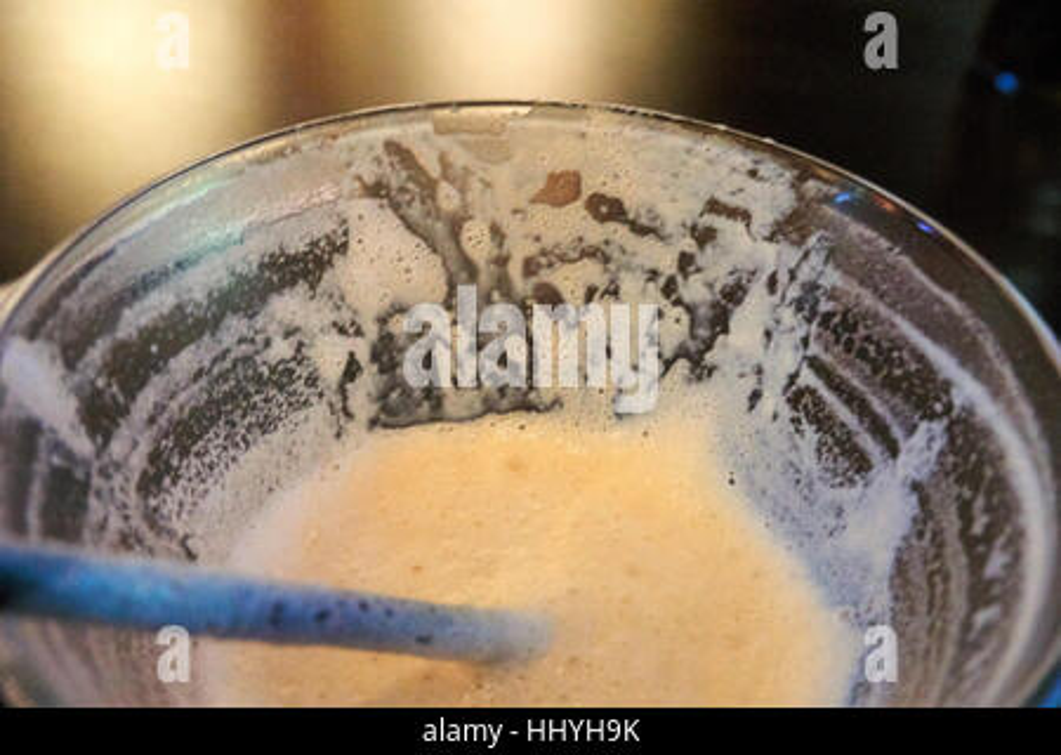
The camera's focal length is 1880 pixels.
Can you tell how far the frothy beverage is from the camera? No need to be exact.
17 cm.
